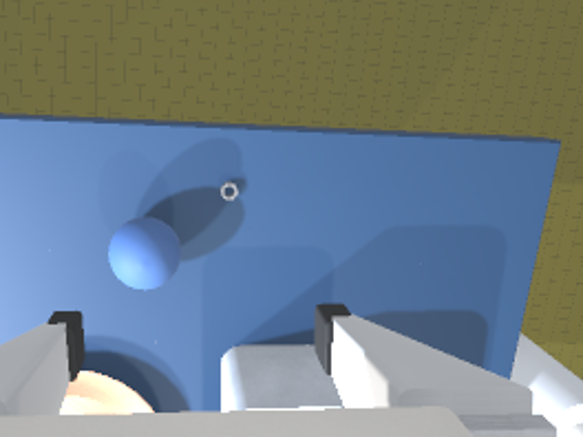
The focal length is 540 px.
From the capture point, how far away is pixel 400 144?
1.490 feet

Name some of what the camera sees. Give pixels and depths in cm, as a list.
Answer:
- ball (144, 252): 37.9 cm

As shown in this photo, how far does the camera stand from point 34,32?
114.5 cm

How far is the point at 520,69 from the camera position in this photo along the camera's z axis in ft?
4.638

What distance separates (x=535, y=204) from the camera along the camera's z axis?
0.492 meters

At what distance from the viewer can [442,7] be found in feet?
4.373

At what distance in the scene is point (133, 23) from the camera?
3.900ft
